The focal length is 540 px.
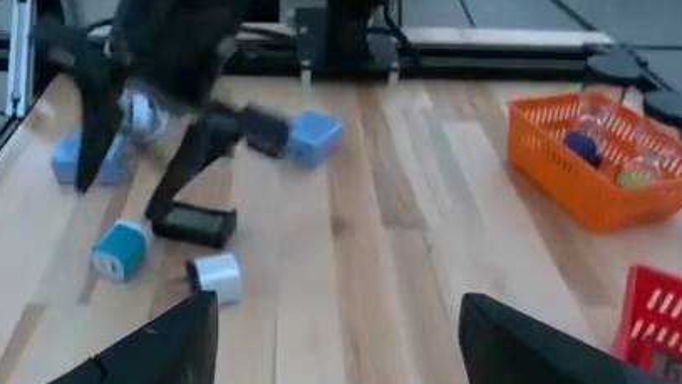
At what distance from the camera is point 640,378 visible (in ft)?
0.240

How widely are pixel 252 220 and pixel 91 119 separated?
158 millimetres

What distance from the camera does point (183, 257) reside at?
413 millimetres

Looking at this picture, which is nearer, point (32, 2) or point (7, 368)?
point (7, 368)

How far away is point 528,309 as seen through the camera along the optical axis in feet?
1.320

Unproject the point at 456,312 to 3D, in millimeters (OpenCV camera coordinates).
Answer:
(82, 86, 393)

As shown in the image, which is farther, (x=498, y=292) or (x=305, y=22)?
(x=305, y=22)

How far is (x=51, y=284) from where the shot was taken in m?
0.377

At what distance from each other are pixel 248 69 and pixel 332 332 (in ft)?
1.352

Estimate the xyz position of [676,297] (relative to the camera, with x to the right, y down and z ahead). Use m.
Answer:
(0.211, 0.067, 0.360)

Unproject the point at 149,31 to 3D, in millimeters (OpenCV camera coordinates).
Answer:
(-110, -92, 308)

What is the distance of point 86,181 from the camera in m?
0.354

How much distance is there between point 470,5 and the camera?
12.003 feet

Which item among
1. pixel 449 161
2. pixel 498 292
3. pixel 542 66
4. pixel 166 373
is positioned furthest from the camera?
pixel 542 66

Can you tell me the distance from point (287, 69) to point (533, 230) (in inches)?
14.09

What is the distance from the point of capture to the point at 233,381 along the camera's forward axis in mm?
329

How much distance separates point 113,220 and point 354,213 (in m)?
0.205

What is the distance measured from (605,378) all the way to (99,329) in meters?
0.346

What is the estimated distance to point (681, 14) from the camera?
151.28 inches

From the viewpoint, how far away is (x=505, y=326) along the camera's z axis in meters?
0.090

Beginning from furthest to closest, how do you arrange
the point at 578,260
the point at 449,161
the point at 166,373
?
1. the point at 449,161
2. the point at 578,260
3. the point at 166,373

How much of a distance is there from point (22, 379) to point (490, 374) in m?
0.323

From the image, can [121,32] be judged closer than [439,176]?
Yes
